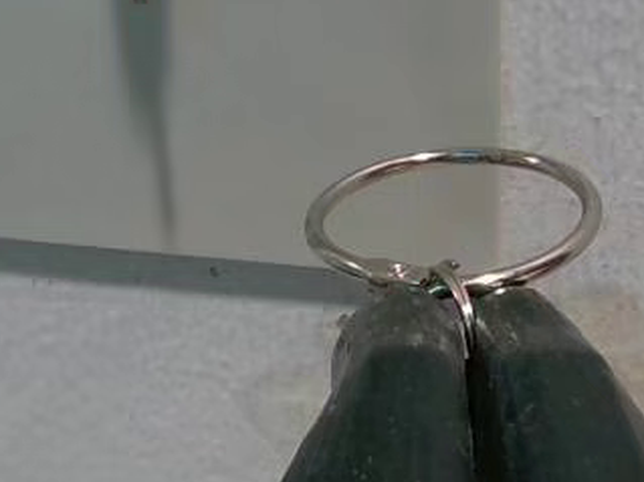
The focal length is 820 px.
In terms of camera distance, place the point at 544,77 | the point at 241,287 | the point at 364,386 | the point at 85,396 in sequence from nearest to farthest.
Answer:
the point at 364,386, the point at 544,77, the point at 241,287, the point at 85,396

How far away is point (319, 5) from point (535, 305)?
90mm

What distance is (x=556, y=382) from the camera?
7.0cm

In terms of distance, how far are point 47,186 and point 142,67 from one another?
44 mm

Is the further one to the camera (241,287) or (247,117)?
(241,287)

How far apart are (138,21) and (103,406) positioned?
0.363 feet

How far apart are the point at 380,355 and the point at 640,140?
9.4cm

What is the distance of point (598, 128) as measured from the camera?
15.0 centimetres

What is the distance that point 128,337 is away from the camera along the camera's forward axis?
0.217 meters

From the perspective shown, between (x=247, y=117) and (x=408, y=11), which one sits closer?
(x=408, y=11)

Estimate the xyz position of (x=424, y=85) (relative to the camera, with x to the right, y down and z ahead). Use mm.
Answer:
(20, -30, 157)

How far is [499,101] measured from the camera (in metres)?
0.153

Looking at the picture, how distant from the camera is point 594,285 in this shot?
161 mm

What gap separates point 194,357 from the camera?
0.691ft

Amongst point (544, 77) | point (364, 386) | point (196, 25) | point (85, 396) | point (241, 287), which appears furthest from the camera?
point (85, 396)

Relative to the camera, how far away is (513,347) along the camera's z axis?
0.077m

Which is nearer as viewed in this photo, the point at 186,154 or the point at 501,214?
the point at 501,214

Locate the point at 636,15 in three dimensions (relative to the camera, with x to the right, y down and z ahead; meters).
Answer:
(0.055, -0.040, 0.140)

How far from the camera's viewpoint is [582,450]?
63 mm

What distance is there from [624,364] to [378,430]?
0.378ft

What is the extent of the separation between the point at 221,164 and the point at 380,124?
39 millimetres

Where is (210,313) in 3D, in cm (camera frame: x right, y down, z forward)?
(-2.7, 1.8, 20.3)

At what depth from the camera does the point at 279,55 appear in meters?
0.166
